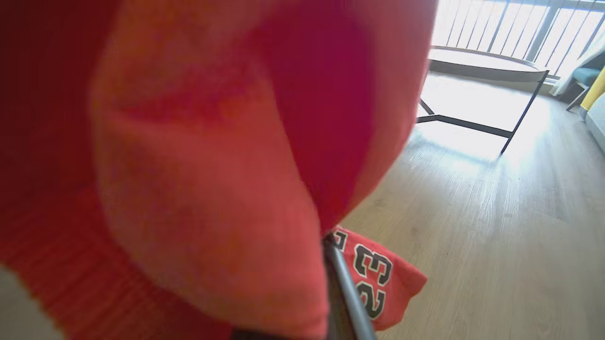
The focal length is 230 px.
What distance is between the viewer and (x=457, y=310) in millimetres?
577

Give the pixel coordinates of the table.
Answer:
(482, 61)

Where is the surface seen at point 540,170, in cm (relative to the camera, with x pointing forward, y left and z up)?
(112.7, -119.0, -1.2)

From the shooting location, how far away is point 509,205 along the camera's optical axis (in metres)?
0.911

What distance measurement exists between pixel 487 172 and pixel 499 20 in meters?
2.547

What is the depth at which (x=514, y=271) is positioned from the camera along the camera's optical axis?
669 mm

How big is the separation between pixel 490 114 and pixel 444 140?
0.725m

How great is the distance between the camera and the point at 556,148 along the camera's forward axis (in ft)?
4.342

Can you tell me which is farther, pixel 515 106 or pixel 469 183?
pixel 515 106

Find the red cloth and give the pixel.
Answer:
(189, 165)

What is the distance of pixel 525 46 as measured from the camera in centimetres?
248.3

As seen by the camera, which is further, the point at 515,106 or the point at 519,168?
the point at 515,106

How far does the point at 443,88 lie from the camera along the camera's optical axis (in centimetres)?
226.7

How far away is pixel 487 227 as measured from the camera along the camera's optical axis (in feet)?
2.669

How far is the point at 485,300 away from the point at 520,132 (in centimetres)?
142.6

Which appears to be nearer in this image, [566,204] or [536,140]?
[566,204]

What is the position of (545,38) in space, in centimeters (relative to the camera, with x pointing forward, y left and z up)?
(235.2, -259.6, 139.1)

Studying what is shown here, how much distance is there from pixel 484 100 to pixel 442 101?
446 millimetres

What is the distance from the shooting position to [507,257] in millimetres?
709
